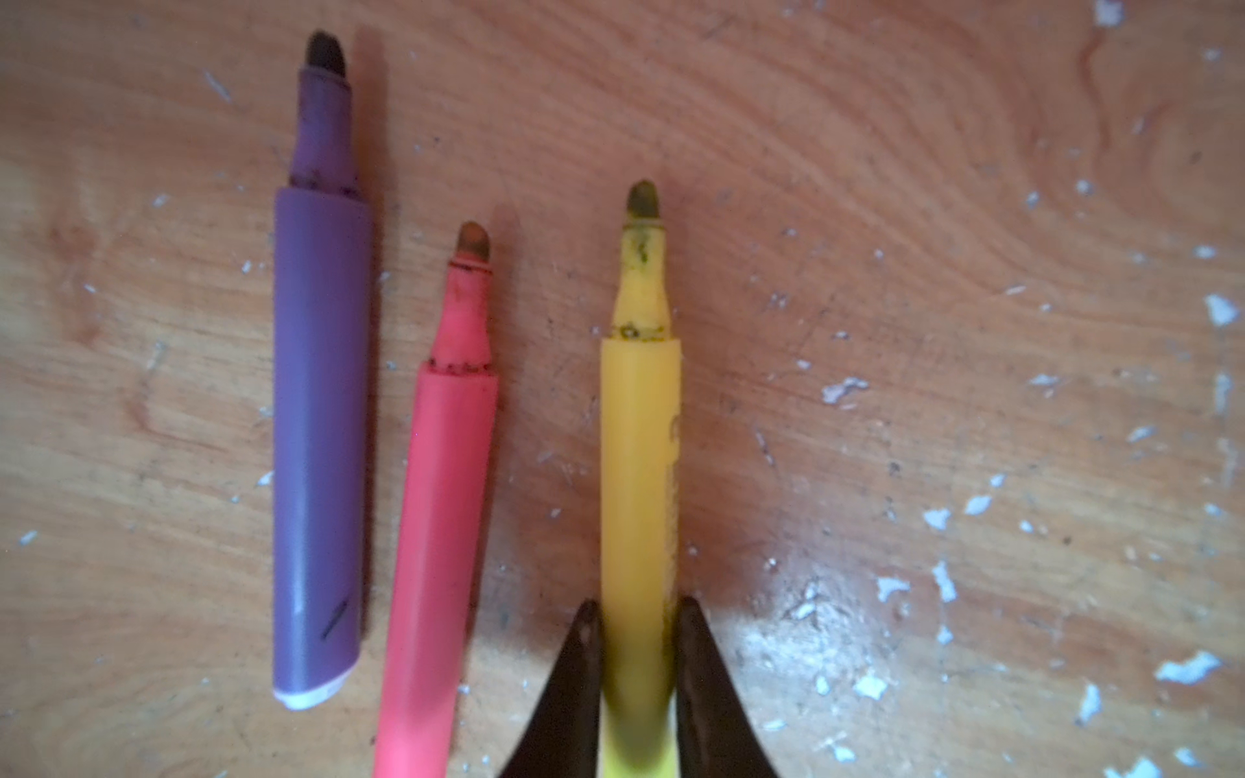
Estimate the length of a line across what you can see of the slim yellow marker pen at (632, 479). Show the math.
True size ≈ 1.4 cm
Endpoints: (602, 479), (677, 479)
Apparent size = 677 − 602 = 75 px
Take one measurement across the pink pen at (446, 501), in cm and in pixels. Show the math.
True size ≈ 1.5 cm
Endpoints: (404, 497), (481, 506)
Apparent size = √((481 − 404)² + (506 − 497)²) = 78 px
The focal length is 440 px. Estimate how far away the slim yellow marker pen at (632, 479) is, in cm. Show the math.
Depth = focal length × true size / apparent size = 440 × 1.4 / 75 = 8.2 cm
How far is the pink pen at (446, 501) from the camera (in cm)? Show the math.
Depth = focal length × true size / apparent size = 440 × 1.5 / 78 = 8.5 cm
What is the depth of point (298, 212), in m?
0.076
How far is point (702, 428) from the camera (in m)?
0.091
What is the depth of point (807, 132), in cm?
8.2
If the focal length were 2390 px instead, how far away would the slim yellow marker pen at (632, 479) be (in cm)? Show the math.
Depth = focal length × true size / apparent size = 2390 × 1.4 / 75 = 44.6 cm
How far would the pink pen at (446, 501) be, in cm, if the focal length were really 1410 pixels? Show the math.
Depth = focal length × true size / apparent size = 1410 × 1.5 / 78 = 27.1 cm
